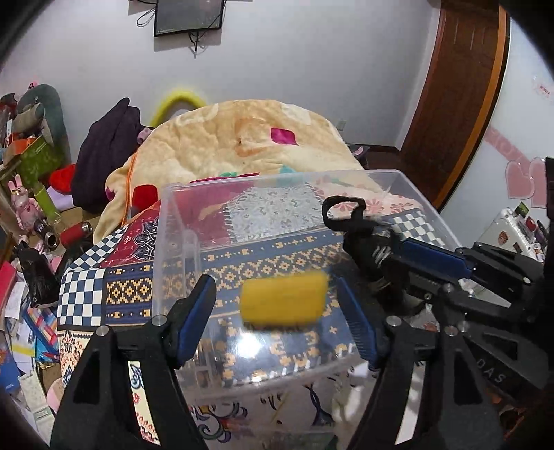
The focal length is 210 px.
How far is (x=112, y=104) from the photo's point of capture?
90.3 cm

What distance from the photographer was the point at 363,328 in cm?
7.6

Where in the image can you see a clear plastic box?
[262, 221]

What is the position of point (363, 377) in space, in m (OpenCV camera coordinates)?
(0.074, 0.133, 0.137)

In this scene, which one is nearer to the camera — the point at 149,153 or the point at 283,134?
the point at 149,153

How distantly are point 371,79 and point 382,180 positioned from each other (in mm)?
1774

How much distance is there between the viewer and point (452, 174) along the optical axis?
96.0 cm

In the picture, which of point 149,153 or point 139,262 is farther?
point 149,153

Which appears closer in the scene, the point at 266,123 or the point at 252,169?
the point at 252,169

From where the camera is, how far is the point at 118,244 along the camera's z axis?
0.27m

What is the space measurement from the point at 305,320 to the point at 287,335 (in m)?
0.03

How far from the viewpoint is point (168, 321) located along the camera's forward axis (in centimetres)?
7.2

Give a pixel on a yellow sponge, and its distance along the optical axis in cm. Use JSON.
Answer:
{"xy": [284, 299], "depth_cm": 15.0}

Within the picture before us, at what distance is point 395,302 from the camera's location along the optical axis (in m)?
0.13

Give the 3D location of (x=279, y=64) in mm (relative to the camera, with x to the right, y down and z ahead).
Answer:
(14, -1074, 1142)

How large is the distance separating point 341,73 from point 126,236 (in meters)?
1.73

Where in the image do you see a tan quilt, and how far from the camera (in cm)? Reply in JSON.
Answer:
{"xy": [242, 138], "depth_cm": 59.8}

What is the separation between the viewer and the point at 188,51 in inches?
34.91

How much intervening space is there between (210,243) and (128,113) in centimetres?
74.8

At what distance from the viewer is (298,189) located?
20.4cm
